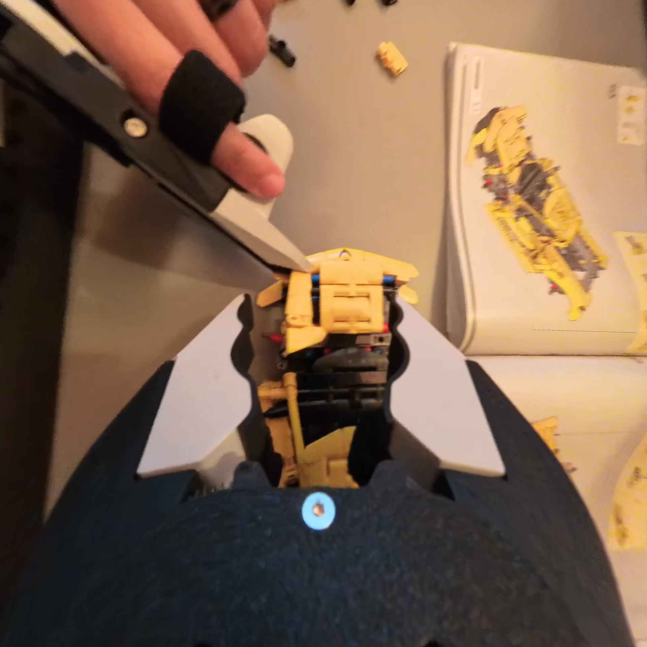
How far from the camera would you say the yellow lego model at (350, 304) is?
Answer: Looks like 6.5 inches.
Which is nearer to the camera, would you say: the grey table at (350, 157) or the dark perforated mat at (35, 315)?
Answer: The dark perforated mat sits closer.
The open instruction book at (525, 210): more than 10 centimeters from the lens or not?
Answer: Yes.
